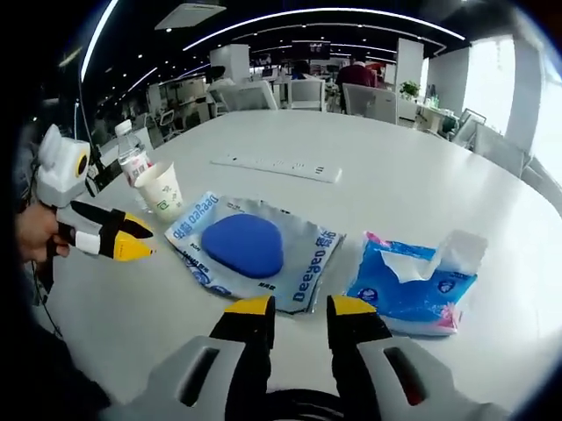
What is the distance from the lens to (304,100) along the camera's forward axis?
6.796 feet

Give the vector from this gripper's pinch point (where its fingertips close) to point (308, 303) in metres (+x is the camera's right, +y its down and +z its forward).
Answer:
(0.002, 0.035, 0.044)

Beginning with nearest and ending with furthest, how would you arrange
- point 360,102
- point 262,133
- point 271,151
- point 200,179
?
point 200,179
point 271,151
point 262,133
point 360,102

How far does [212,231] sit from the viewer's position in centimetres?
23.2

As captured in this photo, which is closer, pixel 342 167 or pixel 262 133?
pixel 342 167

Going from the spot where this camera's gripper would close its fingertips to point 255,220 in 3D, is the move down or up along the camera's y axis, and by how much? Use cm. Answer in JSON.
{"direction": "up", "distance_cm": 4.6}

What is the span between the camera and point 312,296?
17.6 centimetres

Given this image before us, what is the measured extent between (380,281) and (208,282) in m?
0.180

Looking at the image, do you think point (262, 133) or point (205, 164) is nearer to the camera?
point (205, 164)

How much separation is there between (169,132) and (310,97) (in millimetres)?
3213

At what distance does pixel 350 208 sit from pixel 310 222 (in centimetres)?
7.7

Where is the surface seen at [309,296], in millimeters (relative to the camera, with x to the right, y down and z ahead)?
(14, 85, 176)

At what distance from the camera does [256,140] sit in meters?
0.510

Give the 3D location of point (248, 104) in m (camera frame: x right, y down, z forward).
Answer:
(-0.283, -0.652, 0.948)

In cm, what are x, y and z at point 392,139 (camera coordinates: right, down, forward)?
(33.5, -25.7, 53.9)

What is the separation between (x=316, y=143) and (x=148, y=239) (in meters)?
0.450

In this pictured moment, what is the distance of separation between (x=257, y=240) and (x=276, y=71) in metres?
3.744

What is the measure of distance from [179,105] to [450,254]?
4.897m

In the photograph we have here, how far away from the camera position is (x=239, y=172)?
370 millimetres

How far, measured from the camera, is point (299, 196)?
303mm

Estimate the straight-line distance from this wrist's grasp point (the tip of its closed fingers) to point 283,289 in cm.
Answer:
6.4

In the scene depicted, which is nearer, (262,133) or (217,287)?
(217,287)

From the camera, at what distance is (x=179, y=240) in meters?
0.218

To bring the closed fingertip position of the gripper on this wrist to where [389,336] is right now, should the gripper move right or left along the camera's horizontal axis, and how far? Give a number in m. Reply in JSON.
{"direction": "right", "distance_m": 0.029}

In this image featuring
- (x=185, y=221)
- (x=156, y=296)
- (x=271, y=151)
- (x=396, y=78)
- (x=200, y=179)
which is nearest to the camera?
(x=156, y=296)

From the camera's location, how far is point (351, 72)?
185.1 centimetres

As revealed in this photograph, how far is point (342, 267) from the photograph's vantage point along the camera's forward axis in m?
0.204
